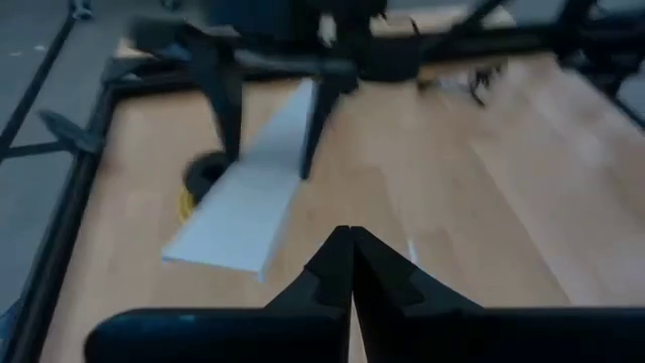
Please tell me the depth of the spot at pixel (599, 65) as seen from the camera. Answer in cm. That's 56.1 cm.
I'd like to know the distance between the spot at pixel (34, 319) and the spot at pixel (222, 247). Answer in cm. Somewhere around 24.1 cm.
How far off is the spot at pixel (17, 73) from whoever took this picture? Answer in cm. Looks like 178.0 cm.
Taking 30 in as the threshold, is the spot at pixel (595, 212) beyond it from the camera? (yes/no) No.
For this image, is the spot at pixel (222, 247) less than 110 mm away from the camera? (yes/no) No.
